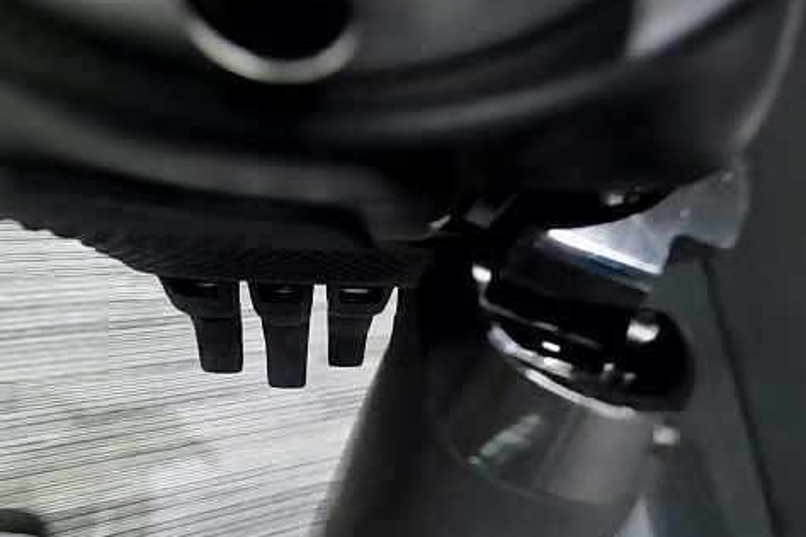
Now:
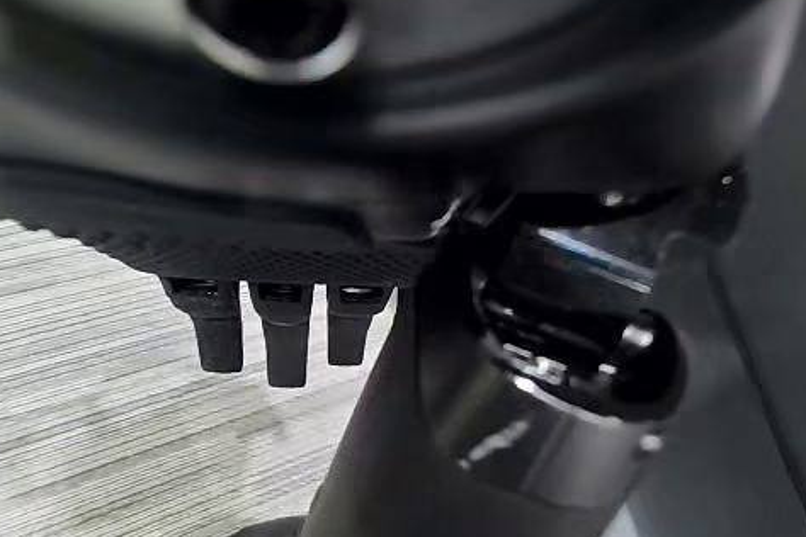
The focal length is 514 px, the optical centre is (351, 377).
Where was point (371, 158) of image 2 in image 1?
on the gripper
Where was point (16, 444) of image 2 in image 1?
[125, 317]
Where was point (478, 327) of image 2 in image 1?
on the gripper
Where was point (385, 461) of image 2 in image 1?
on the gripper
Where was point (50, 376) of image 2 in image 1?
hidden
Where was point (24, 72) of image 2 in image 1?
on the gripper
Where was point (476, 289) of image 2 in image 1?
on the gripper
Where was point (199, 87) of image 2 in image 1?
on the gripper
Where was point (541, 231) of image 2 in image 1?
on the gripper
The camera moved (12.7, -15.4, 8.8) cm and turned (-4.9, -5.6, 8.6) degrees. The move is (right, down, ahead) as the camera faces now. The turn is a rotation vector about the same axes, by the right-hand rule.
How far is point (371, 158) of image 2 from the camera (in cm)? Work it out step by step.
Same point in image 1: it moves with the camera, so can't triangulate
Estimated depth ≈ 5.4 cm
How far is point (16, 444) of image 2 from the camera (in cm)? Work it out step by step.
Same point in image 1: (125, 317)
Lens distortion: small
With the camera's turn undone = (125, 317) rotated by (4.9, 5.6, -8.6) degrees = (171, 305)
Parallax in x = 171 − 16 = 155 px
Pixels from centre = 171 − 351 = -180 px
Depth = (focal length × move right − pixels from centre × move ahead) ÷ parallax = (514 × 12.7 − (-180) × 8.8) ÷ 155 = (6527.8 − (-1584)) ÷ 155 = 8111.8 ÷ 155 = 52.3 cm
